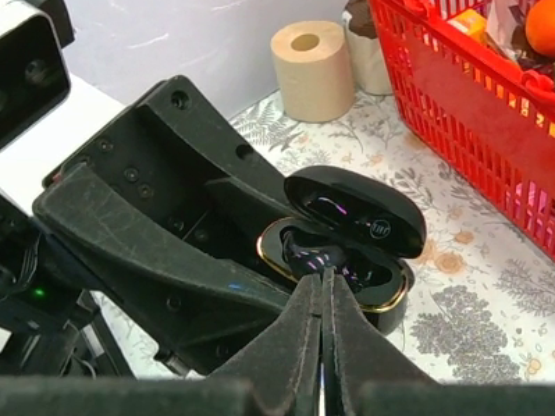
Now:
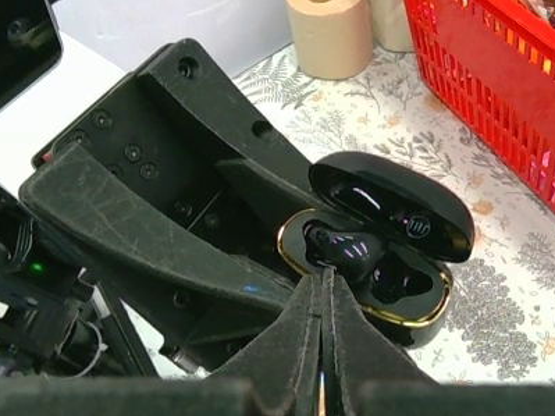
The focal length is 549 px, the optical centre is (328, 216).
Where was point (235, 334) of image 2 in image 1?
[225, 329]
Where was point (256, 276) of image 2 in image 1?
[239, 275]
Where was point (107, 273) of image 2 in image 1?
[107, 278]
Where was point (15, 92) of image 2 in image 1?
[32, 120]
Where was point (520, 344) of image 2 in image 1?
[504, 366]
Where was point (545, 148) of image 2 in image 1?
[518, 177]
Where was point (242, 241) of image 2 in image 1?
[231, 251]
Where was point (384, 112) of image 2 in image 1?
[367, 151]
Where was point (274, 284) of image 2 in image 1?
[255, 282]
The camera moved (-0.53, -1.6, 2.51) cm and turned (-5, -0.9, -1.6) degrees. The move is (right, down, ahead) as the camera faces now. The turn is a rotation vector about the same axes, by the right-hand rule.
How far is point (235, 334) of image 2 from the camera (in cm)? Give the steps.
In image 1: (225, 329)
Lens distortion: small
Without the rotation = (225, 329) rotated by (5, 0.9, 1.6) degrees = (233, 277)
Disparity in y = 277 - 334 = -57 px
Pixels from centre = 277 - 216 = 61 px
Depth = (focal length · move down - pixels from centre · move ahead) / disparity = (549 · (-1.6) - 61 · 2.51) / (-57) = (-878.4 - 153.11) / (-57) = -1031.51 / (-57) = 18.1 cm
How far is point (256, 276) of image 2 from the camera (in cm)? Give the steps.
In image 1: (239, 275)
Lens distortion: small
Without the rotation = (239, 275) rotated by (5, 0.9, 1.6) degrees = (247, 224)
Disparity in y = 224 - 276 = -52 px
Pixels from centre = 224 - 216 = 8 px
Depth = (focal length · move down - pixels from centre · move ahead) / disparity = (549 · (-1.6) - 8 · 2.51) / (-52) = (-878.4 - 20.08) / (-52) = -898.48 / (-52) = 17.3 cm
